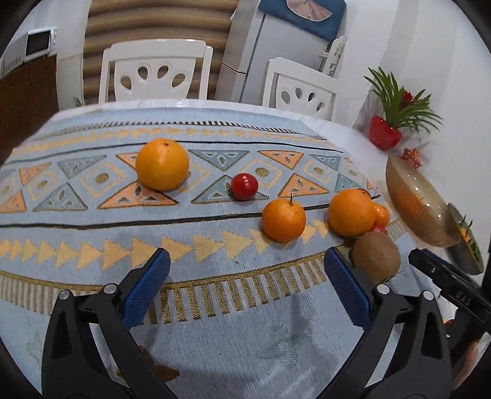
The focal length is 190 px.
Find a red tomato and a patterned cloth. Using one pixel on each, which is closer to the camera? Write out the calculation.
Red tomato: at (244, 186), depth ≈ 18.9 cm
Patterned cloth: at (248, 316), depth ≈ 11.8 cm
Depths: 11.8 < 18.9
Closer: patterned cloth
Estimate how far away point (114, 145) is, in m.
0.21
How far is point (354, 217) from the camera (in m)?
0.17
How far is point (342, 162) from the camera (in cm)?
33.0
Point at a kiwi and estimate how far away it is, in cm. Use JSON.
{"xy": [374, 254], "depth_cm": 14.1}
